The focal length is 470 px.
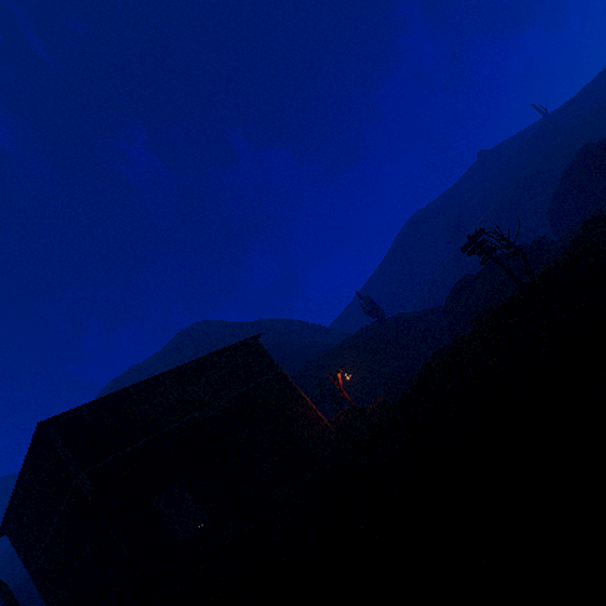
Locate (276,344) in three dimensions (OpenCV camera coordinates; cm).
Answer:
(-308, 492, 5753)

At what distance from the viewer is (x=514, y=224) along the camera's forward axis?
6308cm

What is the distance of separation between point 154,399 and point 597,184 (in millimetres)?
41195

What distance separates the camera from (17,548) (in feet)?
67.7

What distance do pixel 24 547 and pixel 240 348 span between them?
11344mm

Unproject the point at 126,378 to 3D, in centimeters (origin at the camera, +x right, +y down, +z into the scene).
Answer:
(-2403, 1029, 6787)

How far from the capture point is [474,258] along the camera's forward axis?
68635 mm

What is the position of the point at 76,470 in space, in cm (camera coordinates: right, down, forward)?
(-713, 528, 1589)

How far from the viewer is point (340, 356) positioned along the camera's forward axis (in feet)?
134

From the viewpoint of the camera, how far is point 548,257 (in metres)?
31.1

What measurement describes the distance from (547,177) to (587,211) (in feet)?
72.1

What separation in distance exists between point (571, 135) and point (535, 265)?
42.0 m

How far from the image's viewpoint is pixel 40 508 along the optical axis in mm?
18215

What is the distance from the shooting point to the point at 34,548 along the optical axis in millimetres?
19456

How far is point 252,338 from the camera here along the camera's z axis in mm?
23664

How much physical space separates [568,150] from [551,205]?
20696mm

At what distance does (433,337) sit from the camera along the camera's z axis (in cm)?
4109
